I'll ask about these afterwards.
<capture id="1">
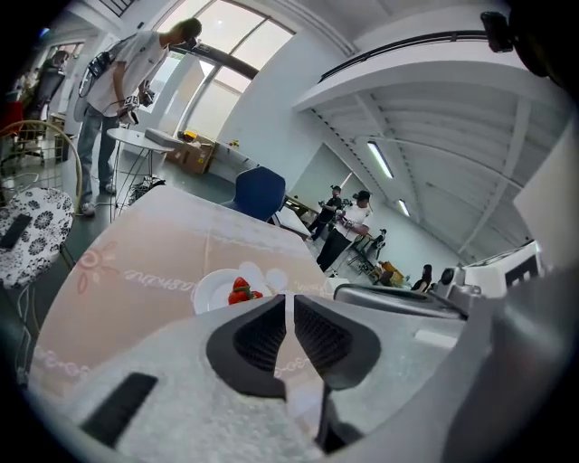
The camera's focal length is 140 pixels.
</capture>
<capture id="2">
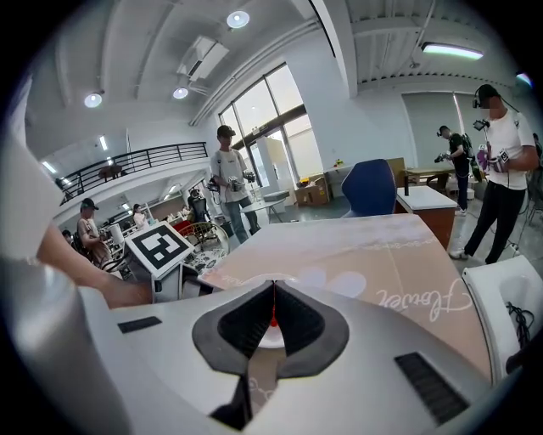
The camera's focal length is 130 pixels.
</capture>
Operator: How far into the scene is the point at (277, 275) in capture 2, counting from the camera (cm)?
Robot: ~30 cm.
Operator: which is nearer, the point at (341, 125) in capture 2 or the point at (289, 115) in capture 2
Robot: The point at (341, 125) in capture 2.
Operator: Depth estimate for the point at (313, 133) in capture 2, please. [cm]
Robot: ~302 cm.
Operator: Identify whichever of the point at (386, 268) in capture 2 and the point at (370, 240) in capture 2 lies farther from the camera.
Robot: The point at (370, 240) in capture 2.
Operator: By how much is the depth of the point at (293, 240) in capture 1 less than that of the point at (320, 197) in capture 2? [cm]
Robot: 245 cm.
